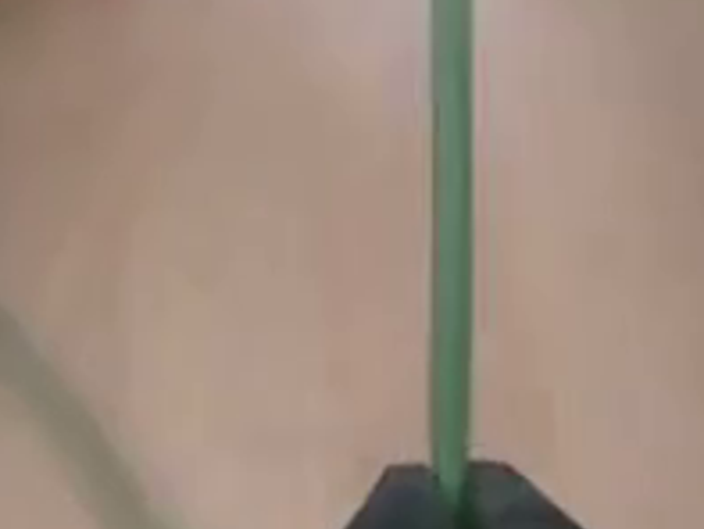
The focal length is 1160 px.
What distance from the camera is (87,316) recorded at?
0.877 feet

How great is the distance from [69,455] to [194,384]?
31 mm

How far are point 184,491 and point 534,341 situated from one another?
8.6 cm

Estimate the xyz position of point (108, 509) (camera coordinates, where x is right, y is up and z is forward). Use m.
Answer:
(-0.051, -0.051, 0.239)

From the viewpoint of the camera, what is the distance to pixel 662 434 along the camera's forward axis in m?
0.251

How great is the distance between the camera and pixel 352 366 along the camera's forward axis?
260 millimetres

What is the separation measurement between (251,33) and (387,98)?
1.73 inches

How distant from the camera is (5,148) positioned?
0.297 meters

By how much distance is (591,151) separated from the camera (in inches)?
11.74

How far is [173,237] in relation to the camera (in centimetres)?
28.1

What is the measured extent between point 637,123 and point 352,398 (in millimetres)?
110

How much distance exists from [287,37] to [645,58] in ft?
0.316

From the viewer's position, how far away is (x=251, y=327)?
266 millimetres

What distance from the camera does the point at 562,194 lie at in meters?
0.289

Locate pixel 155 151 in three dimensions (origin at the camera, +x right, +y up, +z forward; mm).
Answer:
(-50, 28, 296)

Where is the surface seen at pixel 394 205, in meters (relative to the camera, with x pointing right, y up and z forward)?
(0.010, 0.014, 0.287)

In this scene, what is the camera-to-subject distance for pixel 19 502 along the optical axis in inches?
9.43

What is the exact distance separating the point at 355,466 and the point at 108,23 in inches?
5.95
